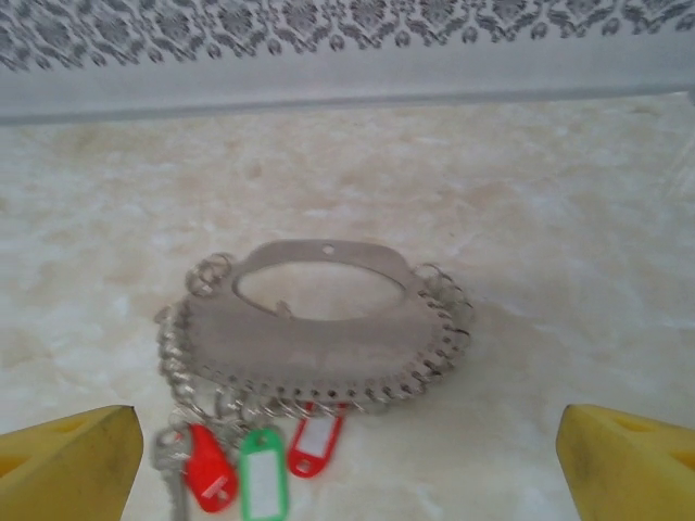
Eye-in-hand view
Question: Would a left-to-right scan of this photo reach the key seen at (172,447) before the red tag seen at (312,447)?
Answer: yes

Question: If you subtract the horizontal image position of the red tag seen at (312,447) from that of the key seen at (172,447), measured from the left edge, is the result positive?
Answer: no

